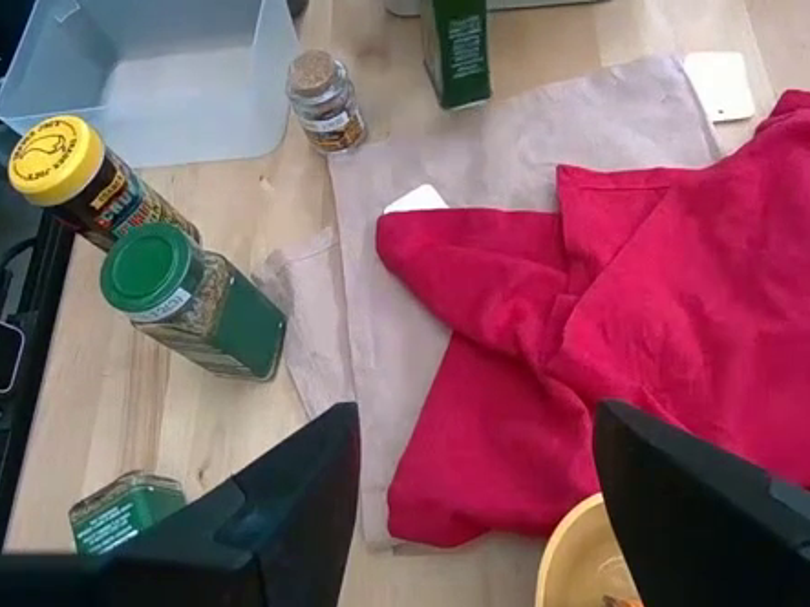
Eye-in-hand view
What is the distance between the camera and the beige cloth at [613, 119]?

Roughly 36.4 centimeters.

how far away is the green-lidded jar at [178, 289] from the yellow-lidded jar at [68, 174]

Roughly 9.9 centimeters.

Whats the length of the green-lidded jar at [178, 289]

Roughly 10.6 centimeters.

